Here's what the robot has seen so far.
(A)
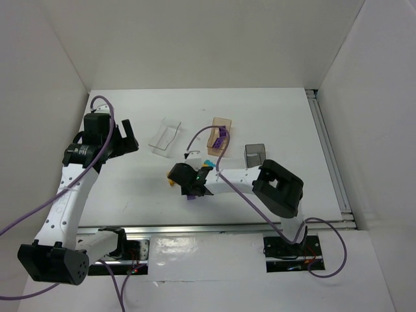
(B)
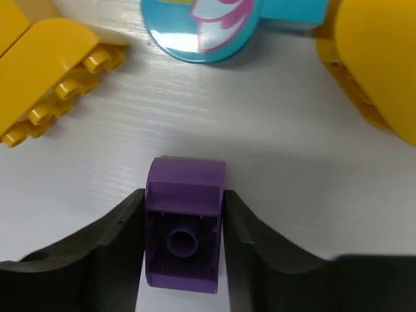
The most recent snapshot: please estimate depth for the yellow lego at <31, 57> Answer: 112 mm
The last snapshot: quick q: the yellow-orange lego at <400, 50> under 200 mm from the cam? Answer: yep
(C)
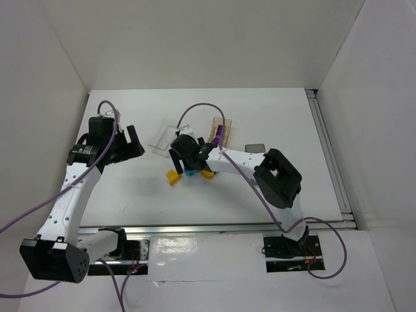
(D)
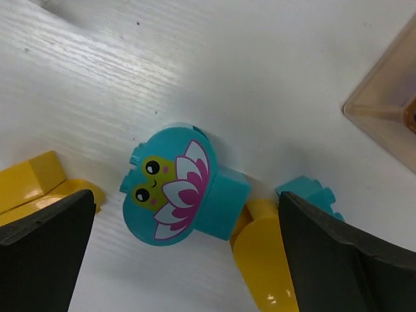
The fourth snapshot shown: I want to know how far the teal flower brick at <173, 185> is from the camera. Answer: 164 mm
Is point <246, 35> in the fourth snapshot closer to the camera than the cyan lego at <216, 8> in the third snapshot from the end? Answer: nope
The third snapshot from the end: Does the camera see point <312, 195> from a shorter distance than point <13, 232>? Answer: yep
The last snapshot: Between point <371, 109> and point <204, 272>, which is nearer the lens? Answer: point <371, 109>
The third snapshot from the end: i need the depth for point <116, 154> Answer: 151 mm
